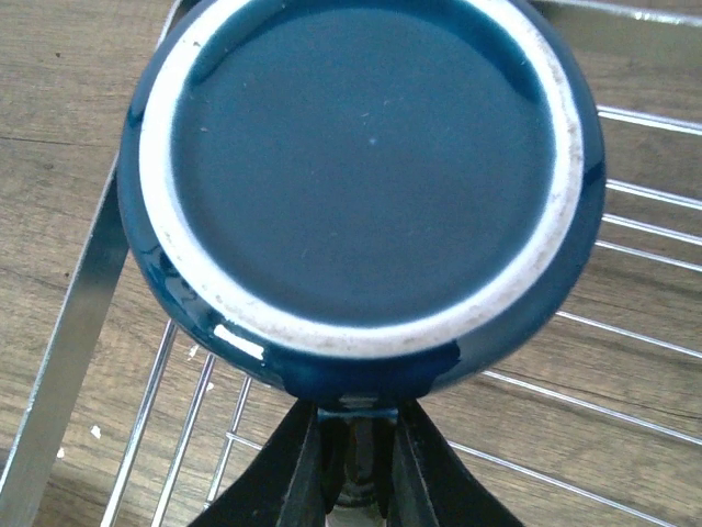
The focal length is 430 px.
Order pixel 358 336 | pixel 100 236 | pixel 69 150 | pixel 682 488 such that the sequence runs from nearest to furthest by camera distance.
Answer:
pixel 358 336, pixel 100 236, pixel 682 488, pixel 69 150

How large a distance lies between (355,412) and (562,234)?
4.3 cm

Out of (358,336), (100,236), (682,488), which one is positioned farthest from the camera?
(682,488)

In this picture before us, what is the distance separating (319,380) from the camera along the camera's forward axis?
2.42 inches

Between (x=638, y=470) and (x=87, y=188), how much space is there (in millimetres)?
299

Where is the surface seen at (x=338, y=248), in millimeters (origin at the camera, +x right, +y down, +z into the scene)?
(-2, -2, 66)

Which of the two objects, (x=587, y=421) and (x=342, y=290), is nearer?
(x=342, y=290)

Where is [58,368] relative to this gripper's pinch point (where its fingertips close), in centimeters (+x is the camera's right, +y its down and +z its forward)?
(-7.2, -0.9, 0.8)

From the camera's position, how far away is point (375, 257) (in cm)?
6.6

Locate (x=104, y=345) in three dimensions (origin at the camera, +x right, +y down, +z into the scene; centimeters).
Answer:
(-12.7, 4.3, 22.1)

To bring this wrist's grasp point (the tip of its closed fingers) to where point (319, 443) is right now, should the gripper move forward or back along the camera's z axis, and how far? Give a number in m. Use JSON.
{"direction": "back", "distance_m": 0.027}

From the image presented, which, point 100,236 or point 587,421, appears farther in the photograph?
point 587,421

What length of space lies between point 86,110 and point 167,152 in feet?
0.72

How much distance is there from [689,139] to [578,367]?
0.367 feet

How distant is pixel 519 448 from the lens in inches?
7.28

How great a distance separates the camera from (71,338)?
4.09 inches

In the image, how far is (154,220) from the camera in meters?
0.06

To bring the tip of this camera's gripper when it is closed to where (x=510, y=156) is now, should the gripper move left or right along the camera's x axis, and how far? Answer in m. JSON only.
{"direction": "right", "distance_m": 0.025}

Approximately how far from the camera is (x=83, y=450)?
0.22m

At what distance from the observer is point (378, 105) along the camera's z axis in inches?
2.85

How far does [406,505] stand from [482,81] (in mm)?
66

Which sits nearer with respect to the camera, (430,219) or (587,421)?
(430,219)

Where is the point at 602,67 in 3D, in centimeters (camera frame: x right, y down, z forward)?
(11.8, -9.1, 19.6)

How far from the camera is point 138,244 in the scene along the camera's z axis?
0.07m

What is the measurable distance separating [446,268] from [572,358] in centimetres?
15.1

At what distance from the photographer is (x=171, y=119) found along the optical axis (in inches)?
2.69

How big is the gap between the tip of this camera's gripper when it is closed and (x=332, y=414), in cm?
2.2
